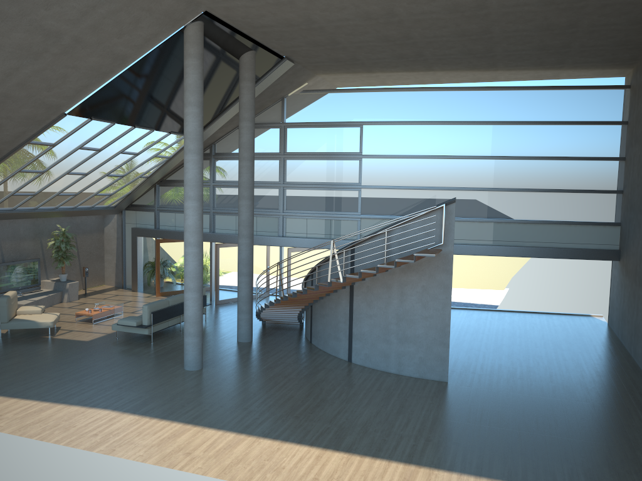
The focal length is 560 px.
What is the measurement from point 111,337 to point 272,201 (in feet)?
20.7

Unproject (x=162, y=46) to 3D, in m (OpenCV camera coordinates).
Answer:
(-3.15, -3.86, 11.05)

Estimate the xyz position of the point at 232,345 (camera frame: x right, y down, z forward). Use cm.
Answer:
(-210, 250, 1324)

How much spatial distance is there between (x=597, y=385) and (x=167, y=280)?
13575 millimetres

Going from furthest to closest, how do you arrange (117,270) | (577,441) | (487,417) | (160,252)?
(117,270), (160,252), (487,417), (577,441)

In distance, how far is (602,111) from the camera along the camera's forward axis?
15.2 meters

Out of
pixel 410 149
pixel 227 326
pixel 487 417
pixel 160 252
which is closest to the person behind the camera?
pixel 487 417

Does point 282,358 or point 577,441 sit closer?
point 577,441

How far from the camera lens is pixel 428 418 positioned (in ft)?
30.2

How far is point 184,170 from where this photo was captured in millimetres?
11063

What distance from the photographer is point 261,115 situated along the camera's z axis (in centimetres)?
1727

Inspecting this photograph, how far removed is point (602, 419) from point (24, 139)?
41.7 ft

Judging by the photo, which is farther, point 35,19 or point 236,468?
point 35,19

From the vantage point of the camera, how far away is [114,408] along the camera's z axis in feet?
30.6

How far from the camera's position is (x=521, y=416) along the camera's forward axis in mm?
9335

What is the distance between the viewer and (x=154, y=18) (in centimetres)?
1011

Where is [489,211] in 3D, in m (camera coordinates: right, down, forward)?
(4.82, -0.83, 15.87)

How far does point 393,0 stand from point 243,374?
7.64m

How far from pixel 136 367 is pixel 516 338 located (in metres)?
9.38

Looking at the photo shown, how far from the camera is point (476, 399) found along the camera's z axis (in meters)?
10.1

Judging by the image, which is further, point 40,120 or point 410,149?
point 410,149

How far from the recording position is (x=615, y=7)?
10036 mm

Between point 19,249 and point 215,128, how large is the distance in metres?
7.23
